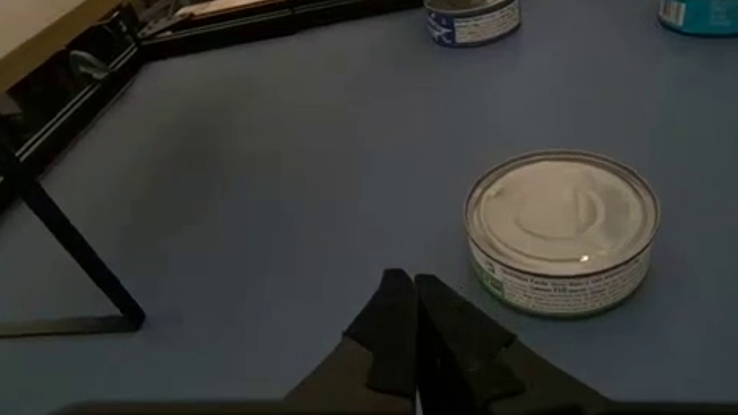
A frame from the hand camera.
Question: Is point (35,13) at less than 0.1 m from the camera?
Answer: No

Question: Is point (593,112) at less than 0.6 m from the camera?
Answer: Yes

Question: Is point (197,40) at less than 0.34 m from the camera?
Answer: No

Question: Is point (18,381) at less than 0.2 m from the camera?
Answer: No

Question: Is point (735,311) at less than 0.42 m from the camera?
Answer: Yes

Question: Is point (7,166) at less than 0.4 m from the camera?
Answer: Yes

